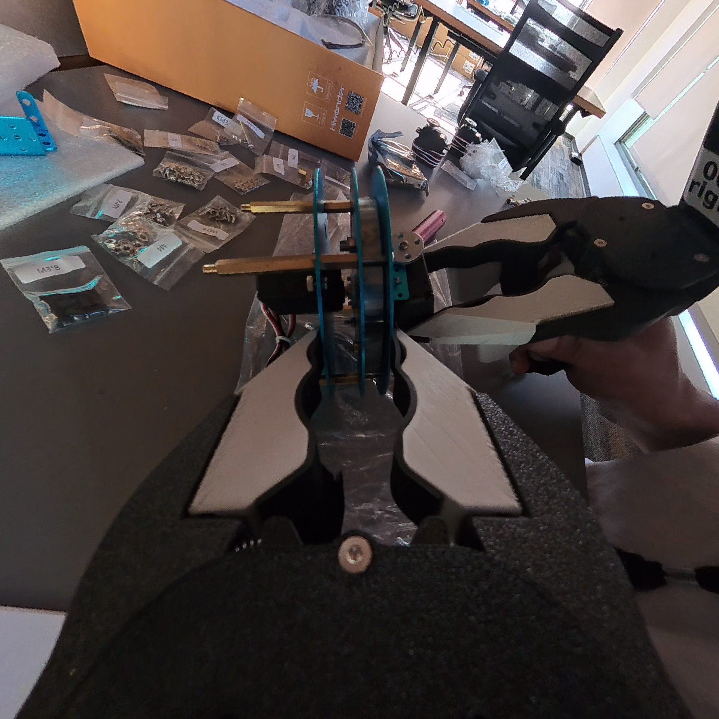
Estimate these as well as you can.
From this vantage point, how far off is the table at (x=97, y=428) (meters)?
0.150 meters from the camera.
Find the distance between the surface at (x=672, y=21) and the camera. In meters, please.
Around 3.653 meters.
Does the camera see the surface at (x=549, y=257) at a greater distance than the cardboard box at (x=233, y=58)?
no
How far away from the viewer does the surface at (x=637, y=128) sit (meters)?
That's 3.651 meters.
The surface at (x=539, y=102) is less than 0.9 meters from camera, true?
no
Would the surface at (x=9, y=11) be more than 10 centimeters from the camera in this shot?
yes
